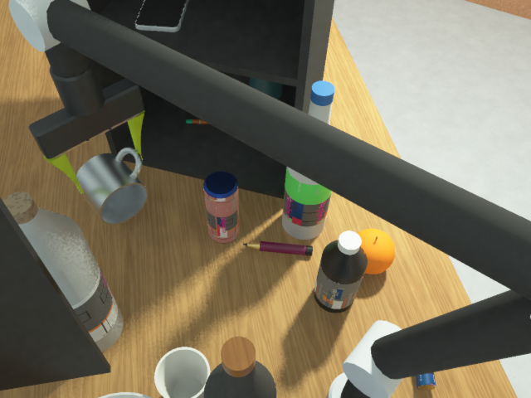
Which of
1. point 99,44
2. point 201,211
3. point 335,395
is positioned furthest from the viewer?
point 201,211

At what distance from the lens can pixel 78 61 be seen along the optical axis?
0.583 meters

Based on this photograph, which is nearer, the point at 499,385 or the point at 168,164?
the point at 499,385

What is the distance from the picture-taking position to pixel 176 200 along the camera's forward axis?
2.949ft

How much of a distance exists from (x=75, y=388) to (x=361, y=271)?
432 mm

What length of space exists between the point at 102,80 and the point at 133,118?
0.517ft

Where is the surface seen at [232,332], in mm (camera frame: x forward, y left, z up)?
(748, 50, -203)

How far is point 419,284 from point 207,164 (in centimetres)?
43.6

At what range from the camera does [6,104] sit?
3.414ft

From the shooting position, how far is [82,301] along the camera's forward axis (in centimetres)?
60.9

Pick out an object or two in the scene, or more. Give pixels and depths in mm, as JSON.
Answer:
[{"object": "cup", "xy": [182, 374], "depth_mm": 692}, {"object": "bottle", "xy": [340, 273], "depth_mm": 682}]

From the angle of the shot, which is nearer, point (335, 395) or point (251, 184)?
point (335, 395)

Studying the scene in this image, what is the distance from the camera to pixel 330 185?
1.201 feet

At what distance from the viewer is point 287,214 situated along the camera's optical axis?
0.824 m

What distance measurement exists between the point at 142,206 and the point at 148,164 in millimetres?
147

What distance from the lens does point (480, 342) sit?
36.6 centimetres

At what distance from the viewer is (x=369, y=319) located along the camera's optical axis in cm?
76.7

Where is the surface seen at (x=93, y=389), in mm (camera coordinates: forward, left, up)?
(693, 241, -267)
